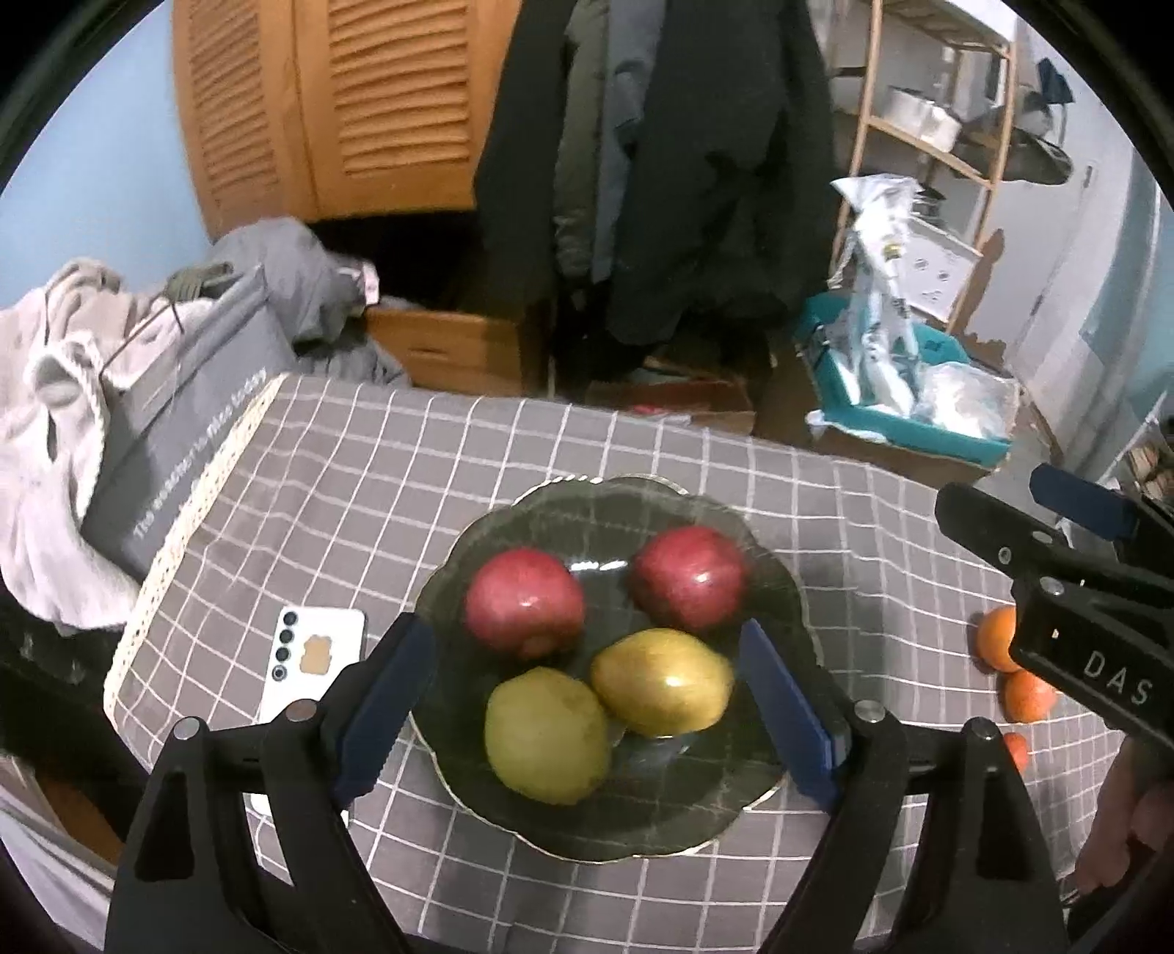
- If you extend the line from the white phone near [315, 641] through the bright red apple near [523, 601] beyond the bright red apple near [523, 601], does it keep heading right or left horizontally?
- right
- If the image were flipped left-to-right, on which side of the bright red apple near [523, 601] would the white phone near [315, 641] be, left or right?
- right
